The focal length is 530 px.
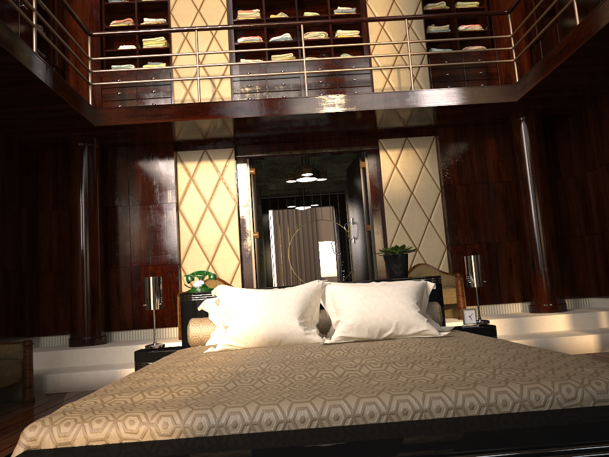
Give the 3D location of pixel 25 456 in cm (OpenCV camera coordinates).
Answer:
(-56, 46, 106)

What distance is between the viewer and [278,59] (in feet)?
18.8

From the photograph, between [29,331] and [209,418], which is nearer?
[209,418]

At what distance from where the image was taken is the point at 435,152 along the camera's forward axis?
5475 mm

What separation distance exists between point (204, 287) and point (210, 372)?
5.04 feet

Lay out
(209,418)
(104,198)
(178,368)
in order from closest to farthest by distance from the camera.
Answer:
(209,418) < (178,368) < (104,198)

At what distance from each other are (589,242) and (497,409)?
471 centimetres

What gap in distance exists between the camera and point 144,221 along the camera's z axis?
5.22 m

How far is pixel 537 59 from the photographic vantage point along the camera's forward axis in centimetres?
559

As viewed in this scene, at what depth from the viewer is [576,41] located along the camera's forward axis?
3.78m

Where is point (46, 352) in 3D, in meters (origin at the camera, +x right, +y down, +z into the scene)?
(-2.16, 1.04, 4.42)

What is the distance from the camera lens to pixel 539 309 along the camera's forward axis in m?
4.89

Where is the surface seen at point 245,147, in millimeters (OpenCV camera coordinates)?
(-626, -858, 5576)

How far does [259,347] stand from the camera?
2326 millimetres

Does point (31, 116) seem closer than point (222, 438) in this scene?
No

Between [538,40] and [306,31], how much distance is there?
8.17 ft

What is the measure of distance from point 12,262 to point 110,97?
197cm

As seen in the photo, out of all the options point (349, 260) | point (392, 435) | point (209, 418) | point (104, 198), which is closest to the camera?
point (392, 435)

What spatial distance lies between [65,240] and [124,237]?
0.58 m

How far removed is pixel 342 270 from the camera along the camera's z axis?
7.22 m

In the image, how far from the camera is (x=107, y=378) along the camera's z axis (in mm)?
3964

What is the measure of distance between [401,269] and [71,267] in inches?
125
